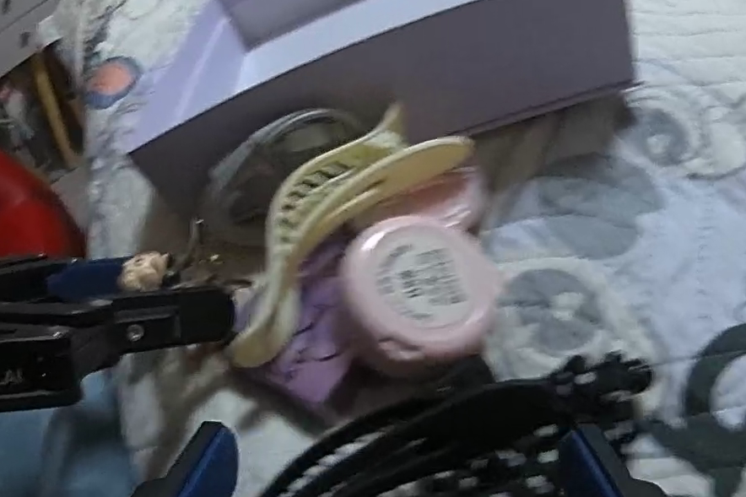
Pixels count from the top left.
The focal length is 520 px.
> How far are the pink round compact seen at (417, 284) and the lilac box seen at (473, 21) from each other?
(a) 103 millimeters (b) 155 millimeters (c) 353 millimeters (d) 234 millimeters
a
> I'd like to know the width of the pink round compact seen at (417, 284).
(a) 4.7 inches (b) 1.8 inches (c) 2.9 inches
b
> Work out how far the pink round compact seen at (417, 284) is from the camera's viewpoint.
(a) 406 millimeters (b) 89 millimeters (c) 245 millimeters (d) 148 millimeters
d
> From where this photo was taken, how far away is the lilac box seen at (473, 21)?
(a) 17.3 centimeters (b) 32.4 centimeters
a
